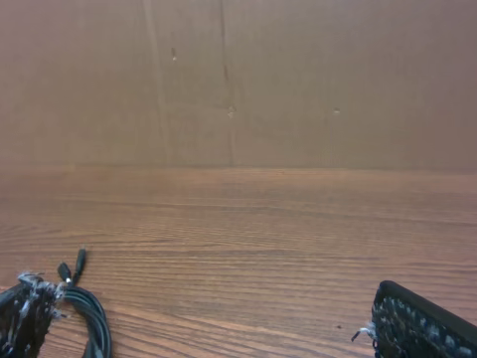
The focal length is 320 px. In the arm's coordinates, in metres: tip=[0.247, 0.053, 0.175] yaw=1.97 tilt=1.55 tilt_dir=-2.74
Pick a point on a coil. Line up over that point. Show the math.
Coil: at (92, 310)
Spot straight below the gripper: below the image
Gap right in the image ≈ -0.143 m
Gap up in the image ≈ 0.161 m
Image right, in the arm's axes = (cos(yaw), sin(yaw)) = (cos(1.97), sin(1.97)) = (-0.389, 0.921)
Image up, in the arm's axes = (-sin(yaw), cos(yaw)) = (-0.921, -0.389)
Move = gap right × image right + gap up × image up = -0.143 × (-0.389, 0.921) + 0.161 × (-0.921, -0.389) = (-0.093, -0.194) m
New position = tip + move = (0.247, 0.053) + (-0.093, -0.194) = (0.154, -0.141) m
Distance to move = √((-0.093)² + (-0.194)²) = 0.215 m
Lined up to begin with (within 0.02 m)? 0.215 ≥ 0.02, so no
